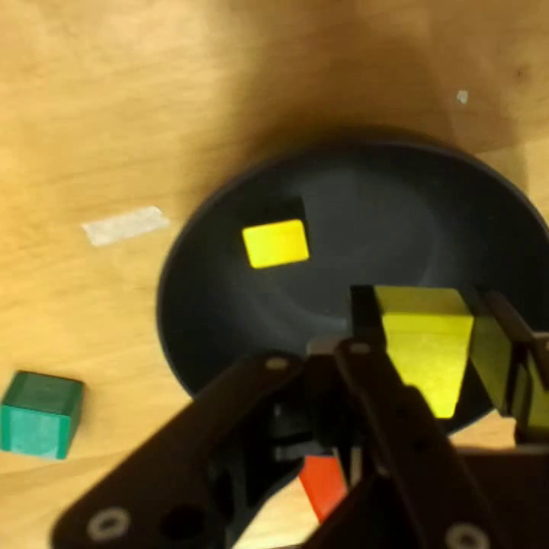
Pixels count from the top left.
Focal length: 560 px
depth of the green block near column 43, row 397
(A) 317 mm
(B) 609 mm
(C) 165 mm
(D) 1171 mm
A
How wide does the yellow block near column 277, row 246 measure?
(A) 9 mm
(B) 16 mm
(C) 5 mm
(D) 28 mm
D
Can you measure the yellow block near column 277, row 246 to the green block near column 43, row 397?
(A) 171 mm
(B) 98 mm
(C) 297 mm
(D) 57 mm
A
